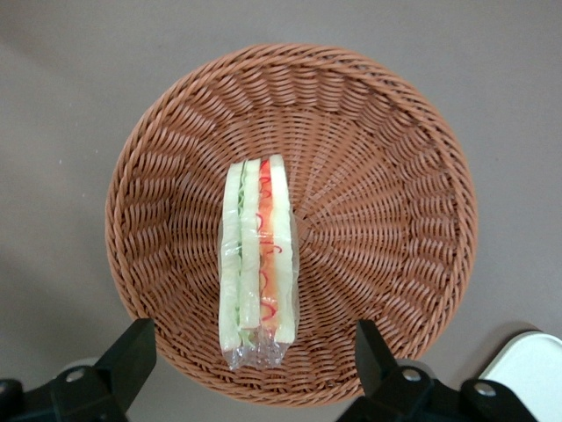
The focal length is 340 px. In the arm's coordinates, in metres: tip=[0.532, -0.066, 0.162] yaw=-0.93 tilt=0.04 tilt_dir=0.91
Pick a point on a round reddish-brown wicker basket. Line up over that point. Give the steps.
Round reddish-brown wicker basket: at (386, 203)
Spot straight below the gripper: (264, 288)
Gap right in the image ~ 0.104 m
Gap up in the image ~ 0.043 m
Image right, in the arm's axes = (cos(yaw), sin(yaw)) = (cos(-0.93), sin(-0.93)) = (0.598, -0.802)
Image up, in the arm's axes = (-sin(yaw), cos(yaw)) = (0.802, 0.598)
Move = gap right * image right + gap up * image up = 0.104 * (0.598, -0.802) + 0.043 * (0.802, 0.598) = (0.097, -0.058) m
Target = tip + move = (0.532, -0.066) + (0.097, -0.058) = (0.629, -0.124) m
Length of the move = sqrt(0.097**2 + (-0.058)**2) = 0.113 m
Lined up already (within 0.02 m)? 0.113 >= 0.02, so no
